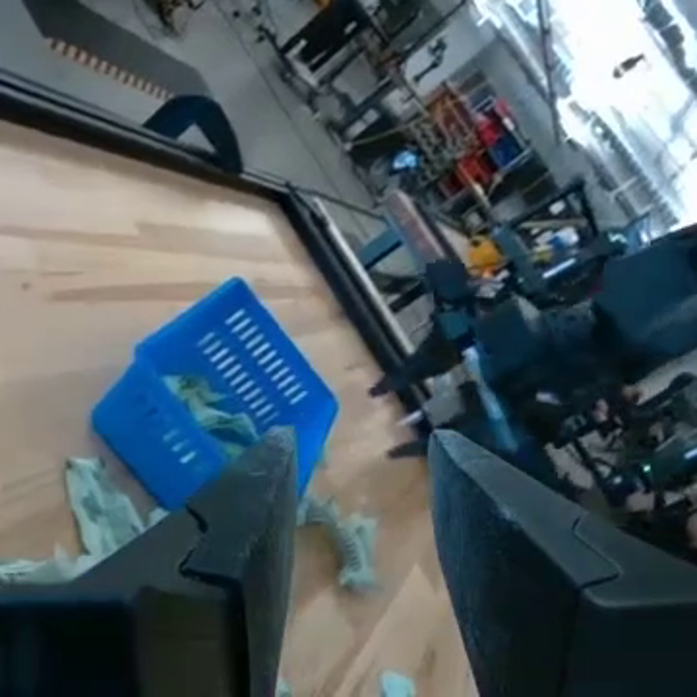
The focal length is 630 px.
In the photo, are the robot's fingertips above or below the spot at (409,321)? below
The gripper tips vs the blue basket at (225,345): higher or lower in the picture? lower
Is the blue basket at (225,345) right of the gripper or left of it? left
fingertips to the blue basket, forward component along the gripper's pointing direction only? 309mm
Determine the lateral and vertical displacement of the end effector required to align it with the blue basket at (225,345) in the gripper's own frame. left 72mm; down 86mm
